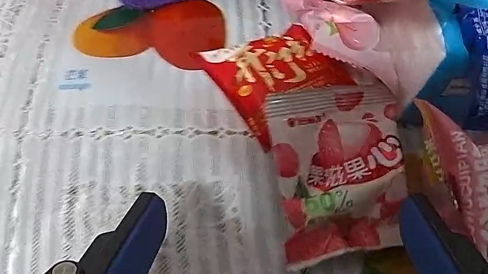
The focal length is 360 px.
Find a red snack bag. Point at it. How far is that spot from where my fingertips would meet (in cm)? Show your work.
Where the fingertips would meet: at (281, 196), depth ≈ 13.1 cm
Red snack bag: at (336, 141), depth ≈ 14.1 cm
Ahead = object depth - fingertip depth = 14.1 - 13.1 = 1.0 cm
Right of the fingertips ≈ 2.2 cm
Down from the fingertips ≈ -2.0 cm
Straight-line distance = √(ahead² + right² + down²) = √(1.0² + 2.2² + (-2.0)²) = 3.1 cm
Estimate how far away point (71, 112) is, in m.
0.15
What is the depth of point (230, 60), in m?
0.15
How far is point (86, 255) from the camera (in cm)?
7.5
